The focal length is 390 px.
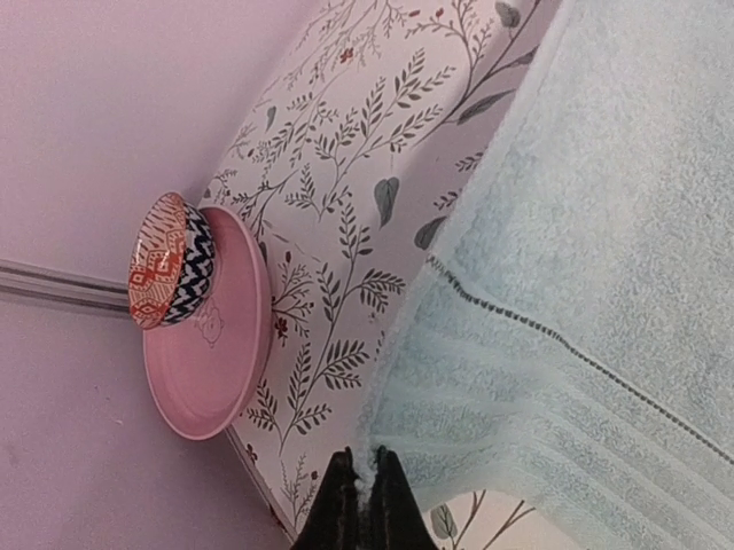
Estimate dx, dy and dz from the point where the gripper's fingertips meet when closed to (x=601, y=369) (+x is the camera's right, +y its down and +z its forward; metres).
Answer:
(0.096, -0.011, 0.041)

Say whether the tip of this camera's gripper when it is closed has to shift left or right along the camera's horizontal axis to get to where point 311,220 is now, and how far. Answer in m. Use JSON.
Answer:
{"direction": "left", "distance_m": 0.037}

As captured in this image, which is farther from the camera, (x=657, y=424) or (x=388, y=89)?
(x=388, y=89)

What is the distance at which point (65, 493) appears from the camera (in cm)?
20.0

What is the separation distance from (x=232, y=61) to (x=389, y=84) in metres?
0.18

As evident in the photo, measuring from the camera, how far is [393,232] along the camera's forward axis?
9.07 inches

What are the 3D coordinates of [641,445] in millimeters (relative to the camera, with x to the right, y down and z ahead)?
(113, 71, 120)

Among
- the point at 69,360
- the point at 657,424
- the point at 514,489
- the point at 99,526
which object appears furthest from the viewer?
the point at 69,360

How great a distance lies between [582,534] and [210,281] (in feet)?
0.98

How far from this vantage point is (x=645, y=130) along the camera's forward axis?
13.9 centimetres

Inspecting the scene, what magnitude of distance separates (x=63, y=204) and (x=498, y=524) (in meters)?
0.44

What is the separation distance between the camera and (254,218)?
317mm

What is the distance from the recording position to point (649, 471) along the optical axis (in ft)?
0.38

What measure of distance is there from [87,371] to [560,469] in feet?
1.27

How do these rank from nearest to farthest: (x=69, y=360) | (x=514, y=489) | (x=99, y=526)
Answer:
(x=514, y=489), (x=99, y=526), (x=69, y=360)

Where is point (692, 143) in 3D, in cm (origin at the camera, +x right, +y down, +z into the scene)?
(14.8, -5.7, 12.7)

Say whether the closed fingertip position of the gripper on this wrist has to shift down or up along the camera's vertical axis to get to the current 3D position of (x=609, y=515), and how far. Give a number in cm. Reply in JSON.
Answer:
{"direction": "down", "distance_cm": 5.3}

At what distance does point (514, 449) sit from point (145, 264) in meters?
0.33

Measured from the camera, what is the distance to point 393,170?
0.783 feet

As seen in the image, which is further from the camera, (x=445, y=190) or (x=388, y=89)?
(x=388, y=89)

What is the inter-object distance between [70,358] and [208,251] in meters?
0.19

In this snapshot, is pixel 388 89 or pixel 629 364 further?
pixel 388 89

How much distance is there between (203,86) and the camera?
13.13 inches

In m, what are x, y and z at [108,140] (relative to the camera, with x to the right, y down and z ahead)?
(-0.243, -0.123, 0.305)

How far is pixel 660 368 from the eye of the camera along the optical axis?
4.80 inches

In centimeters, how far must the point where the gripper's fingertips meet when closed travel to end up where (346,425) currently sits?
13.9

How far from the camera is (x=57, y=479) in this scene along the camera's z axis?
0.669ft
